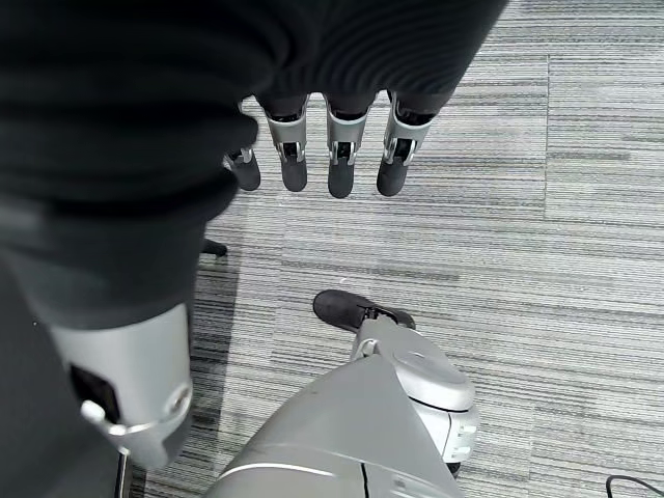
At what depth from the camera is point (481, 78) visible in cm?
59.9

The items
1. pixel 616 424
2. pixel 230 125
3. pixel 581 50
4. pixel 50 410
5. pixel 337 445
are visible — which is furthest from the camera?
pixel 581 50

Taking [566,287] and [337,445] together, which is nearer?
[337,445]

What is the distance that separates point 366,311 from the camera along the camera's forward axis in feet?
1.856

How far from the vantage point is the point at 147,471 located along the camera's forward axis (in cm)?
66.3

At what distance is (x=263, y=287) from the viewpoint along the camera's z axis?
650 millimetres

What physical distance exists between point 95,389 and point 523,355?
63.2cm

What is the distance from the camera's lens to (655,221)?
1.741ft

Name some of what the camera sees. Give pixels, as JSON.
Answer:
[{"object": "striped floor", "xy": [581, 206]}]

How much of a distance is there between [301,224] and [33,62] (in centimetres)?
60.4

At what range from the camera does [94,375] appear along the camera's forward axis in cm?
6.7

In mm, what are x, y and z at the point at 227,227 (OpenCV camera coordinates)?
(-181, -78, 675)

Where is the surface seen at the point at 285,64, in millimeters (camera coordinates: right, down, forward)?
(-7, -45, 74)

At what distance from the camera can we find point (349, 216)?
2.052ft

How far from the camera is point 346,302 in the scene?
1.935 ft

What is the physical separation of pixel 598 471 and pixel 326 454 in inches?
24.90

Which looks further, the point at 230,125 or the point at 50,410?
the point at 50,410

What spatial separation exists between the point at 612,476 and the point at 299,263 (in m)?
0.615
